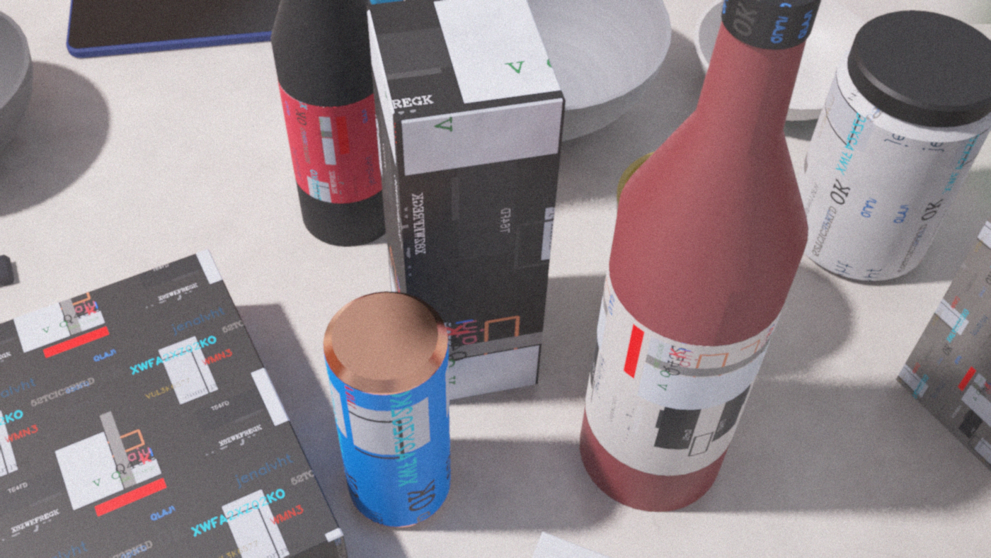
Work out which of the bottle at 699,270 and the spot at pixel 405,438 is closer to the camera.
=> Should be the bottle at 699,270.
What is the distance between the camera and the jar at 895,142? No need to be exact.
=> Depth: 562 mm.
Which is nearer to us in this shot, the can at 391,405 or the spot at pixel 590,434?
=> That's the can at 391,405.
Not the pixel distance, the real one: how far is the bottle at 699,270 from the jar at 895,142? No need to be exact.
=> It comes to 214 mm.
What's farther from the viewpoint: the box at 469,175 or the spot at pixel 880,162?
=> It's the spot at pixel 880,162.
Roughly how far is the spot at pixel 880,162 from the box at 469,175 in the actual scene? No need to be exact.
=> Roughly 246 mm.
